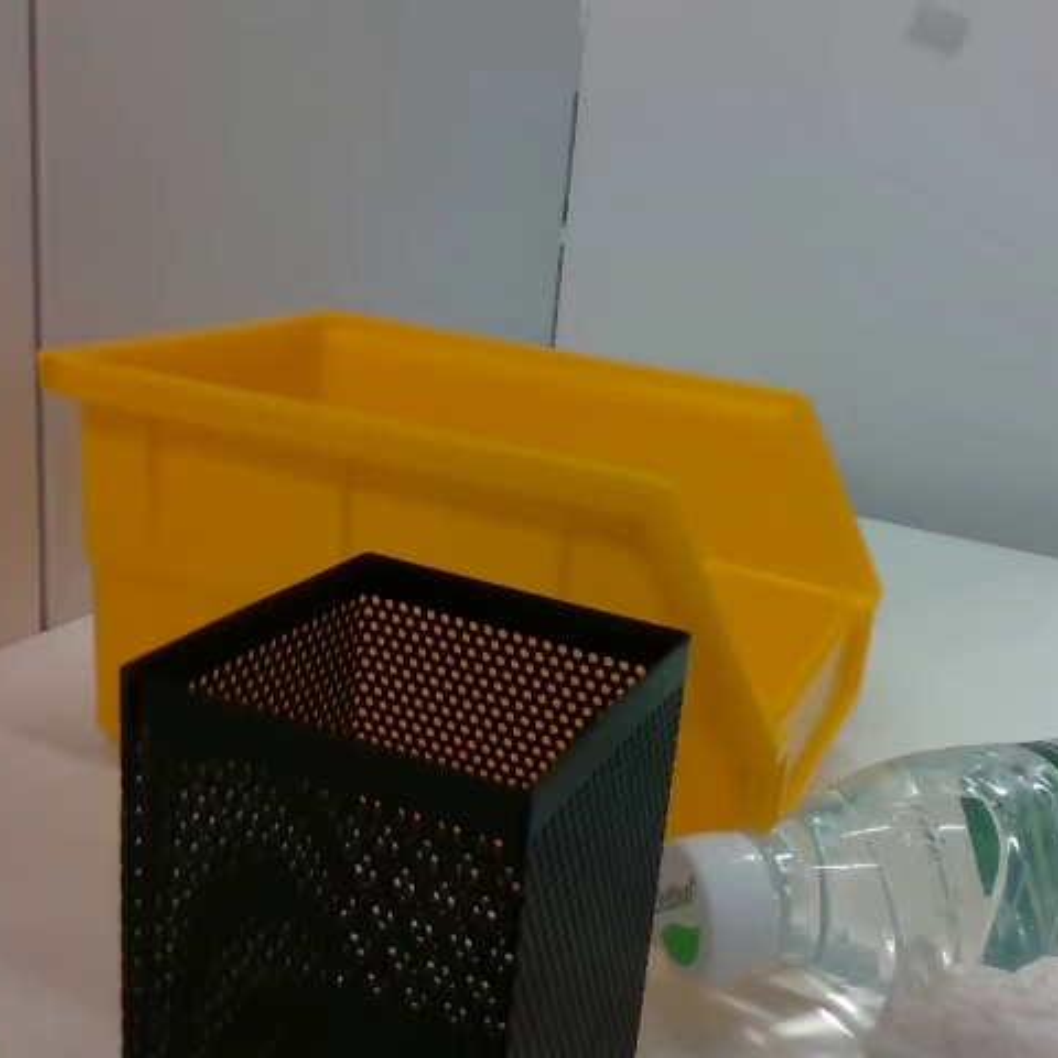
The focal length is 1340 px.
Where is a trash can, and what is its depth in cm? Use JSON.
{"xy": [459, 532], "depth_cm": 36.0}
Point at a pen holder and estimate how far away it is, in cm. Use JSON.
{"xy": [393, 838], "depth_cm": 20.0}
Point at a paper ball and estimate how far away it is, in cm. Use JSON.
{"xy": [1041, 1026], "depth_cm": 27.9}
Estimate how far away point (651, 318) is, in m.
0.818
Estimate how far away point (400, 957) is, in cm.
20.6
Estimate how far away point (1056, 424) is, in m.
0.773
